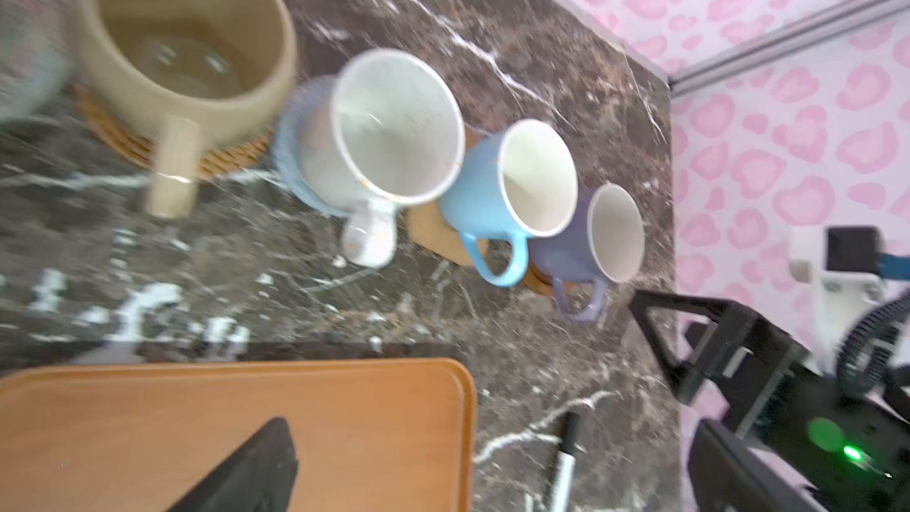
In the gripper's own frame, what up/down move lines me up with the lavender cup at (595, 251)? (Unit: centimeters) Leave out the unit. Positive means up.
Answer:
-13
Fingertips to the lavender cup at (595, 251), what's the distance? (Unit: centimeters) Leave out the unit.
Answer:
32
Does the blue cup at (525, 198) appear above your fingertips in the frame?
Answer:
yep
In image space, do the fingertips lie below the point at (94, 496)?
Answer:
nope
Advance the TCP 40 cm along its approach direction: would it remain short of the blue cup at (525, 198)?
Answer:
nope
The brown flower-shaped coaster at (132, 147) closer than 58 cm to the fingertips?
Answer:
yep
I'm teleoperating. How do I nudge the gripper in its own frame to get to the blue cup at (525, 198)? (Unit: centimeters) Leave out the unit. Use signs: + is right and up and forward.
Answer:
(4, -7, 28)
